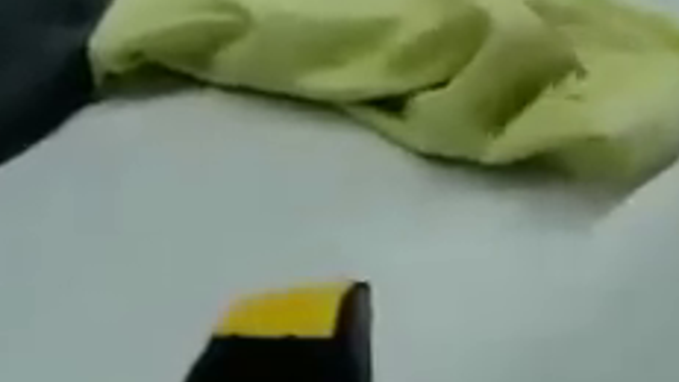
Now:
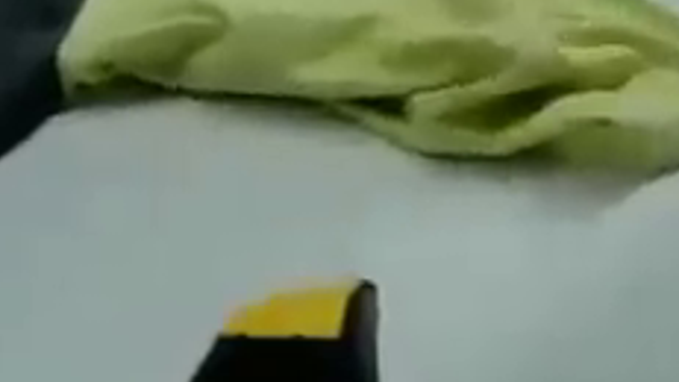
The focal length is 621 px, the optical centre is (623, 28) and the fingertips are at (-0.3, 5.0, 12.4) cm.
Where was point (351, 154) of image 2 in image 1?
[359, 151]
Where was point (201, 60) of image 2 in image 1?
[225, 56]
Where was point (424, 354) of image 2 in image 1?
[417, 357]
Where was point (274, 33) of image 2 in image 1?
[296, 34]
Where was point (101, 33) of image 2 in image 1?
[130, 26]
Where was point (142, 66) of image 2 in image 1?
[171, 56]
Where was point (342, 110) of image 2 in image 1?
[350, 111]
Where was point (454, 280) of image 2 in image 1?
[449, 285]
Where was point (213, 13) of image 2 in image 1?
[235, 11]
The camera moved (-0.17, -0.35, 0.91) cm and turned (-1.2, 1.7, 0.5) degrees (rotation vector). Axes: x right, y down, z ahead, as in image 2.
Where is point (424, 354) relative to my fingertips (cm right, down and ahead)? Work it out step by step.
Match in image 1: (417, 357)
Lens distortion: too large to triangulate
Depth by eye: about 16.3 cm
Right of the camera: about -6.0 cm
Down from the camera: about 9.9 cm
Offset = (right, down, depth) - fingertips = (-6.0, 9.9, 16.3) - (-0.3, 5.0, 12.4) = (-5.7, 4.9, 3.9) cm
Would closing now pinch that exact spot? no
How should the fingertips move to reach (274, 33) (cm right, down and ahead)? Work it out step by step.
Match in image 1: (296, 34)
Lens distortion: too large to triangulate
Depth by eye: about 22.1 cm
Right of the camera: about -14.0 cm
Down from the camera: about 0.2 cm
Offset = (right, down, depth) - fingertips = (-14.0, 0.2, 22.1) - (-0.3, 5.0, 12.4) = (-13.7, -4.8, 9.7) cm
Would closing now pinch that exact spot? no
